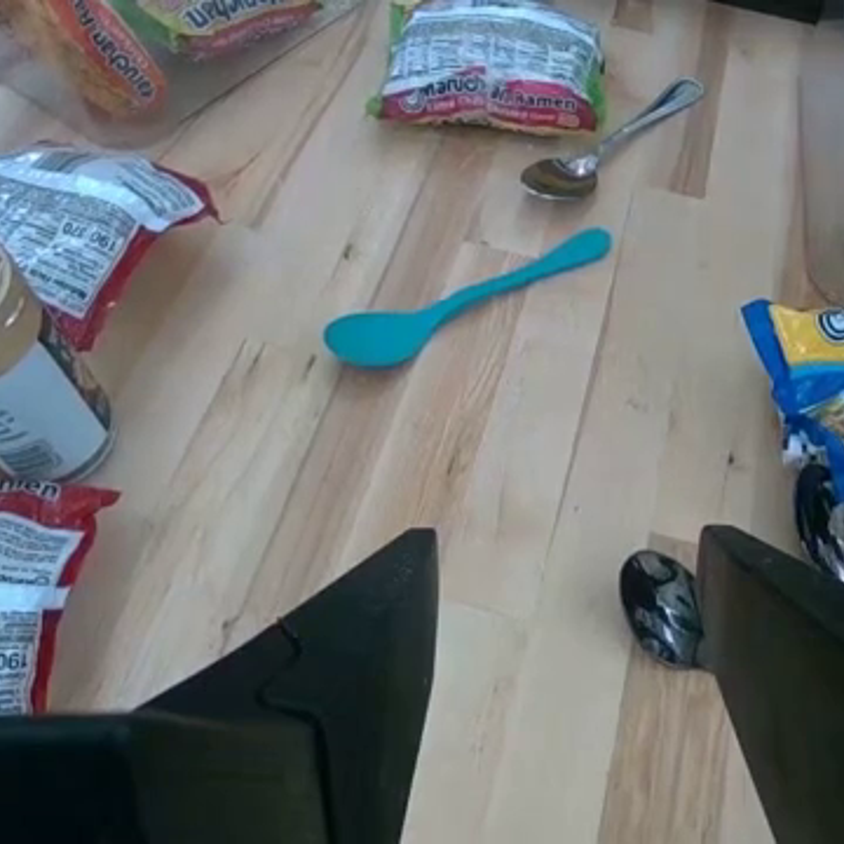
finger-to-teal spoon located at x=378, y=338 gap ... 29 centimetres
finger-to-white label located at x=24, y=418 gap ... 27 centimetres
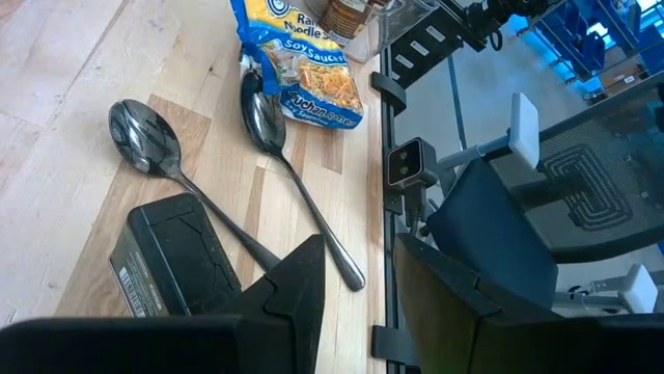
finger-to-snack bag located at x=286, y=45 gap ... 24 centimetres
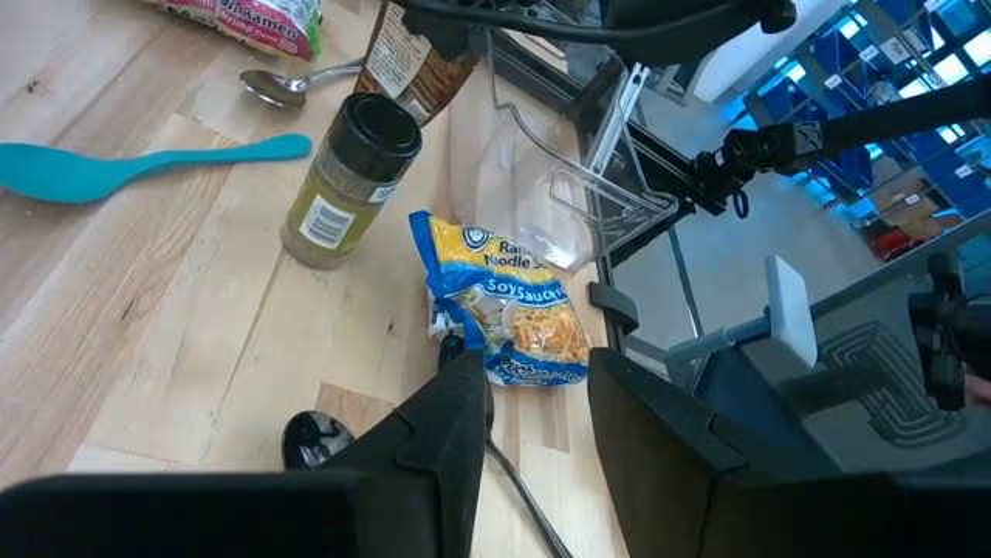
finger-to-teal spoon located at x=47, y=172 gap ... 27 centimetres
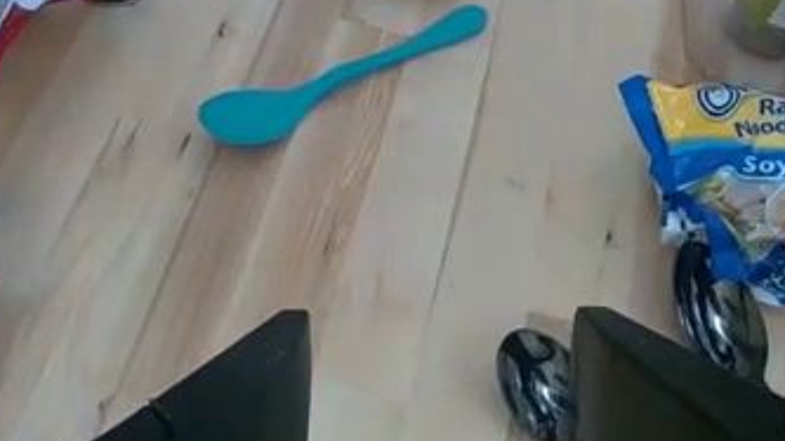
finger-to-teal spoon located at x=251, y=116 gap ... 29 centimetres
